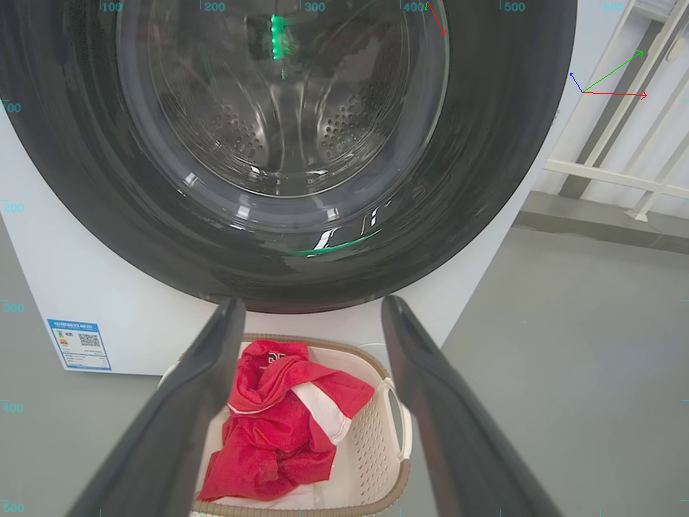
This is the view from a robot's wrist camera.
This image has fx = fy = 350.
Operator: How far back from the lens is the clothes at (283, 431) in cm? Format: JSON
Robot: {"value_cm": 42.9}
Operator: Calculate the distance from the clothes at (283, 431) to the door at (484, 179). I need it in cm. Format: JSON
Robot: {"value_cm": 37.0}
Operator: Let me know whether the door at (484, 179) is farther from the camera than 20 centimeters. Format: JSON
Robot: {"value": true}
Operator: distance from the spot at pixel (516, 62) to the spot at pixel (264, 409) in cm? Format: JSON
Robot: {"value_cm": 44.3}
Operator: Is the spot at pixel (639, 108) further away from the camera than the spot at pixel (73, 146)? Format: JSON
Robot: {"value": true}
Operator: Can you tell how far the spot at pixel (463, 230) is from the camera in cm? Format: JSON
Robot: {"value_cm": 39.0}
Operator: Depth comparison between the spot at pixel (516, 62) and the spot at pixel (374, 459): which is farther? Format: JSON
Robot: {"value": "spot at pixel (374, 459)"}
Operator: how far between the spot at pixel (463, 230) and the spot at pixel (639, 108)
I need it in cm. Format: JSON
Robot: {"value_cm": 138.0}
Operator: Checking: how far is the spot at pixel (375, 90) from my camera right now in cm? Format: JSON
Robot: {"value_cm": 35.0}
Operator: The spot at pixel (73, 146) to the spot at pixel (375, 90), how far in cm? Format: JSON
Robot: {"value_cm": 29.4}
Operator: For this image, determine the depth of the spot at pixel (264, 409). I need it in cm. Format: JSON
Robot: {"value_cm": 42.2}
